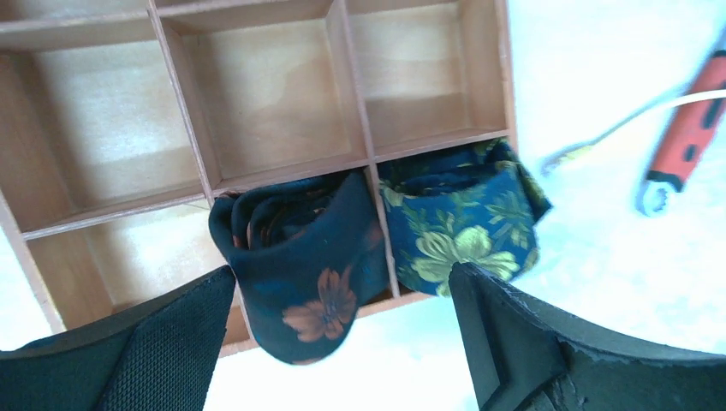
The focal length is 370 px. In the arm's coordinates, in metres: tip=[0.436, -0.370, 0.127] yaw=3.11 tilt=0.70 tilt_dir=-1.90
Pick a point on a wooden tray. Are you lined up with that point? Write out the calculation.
Wooden tray: at (180, 100)
Spot straight below the gripper: (339, 255)
Error right in the picture ≈ -0.070 m
Error up in the picture ≈ 0.070 m
Picture right, in the arm's axes = (cos(yaw), sin(yaw)) = (cos(3.11), sin(3.11)) = (-1.000, 0.032)
Picture up, in the arm's axes = (-sin(yaw), cos(yaw)) = (-0.032, -1.000)
Move = error right × picture right + error up × picture up = -0.070 × (-1.000, 0.032) + 0.070 × (-0.032, -1.000) = (0.068, -0.072) m
Target = tip + move = (0.436, -0.370) + (0.068, -0.072) = (0.504, -0.442) m
Distance to move = √(0.068² + (-0.072)²) = 0.099 m
Lined up (within 0.02 m)? 0.099 ≥ 0.02, so no
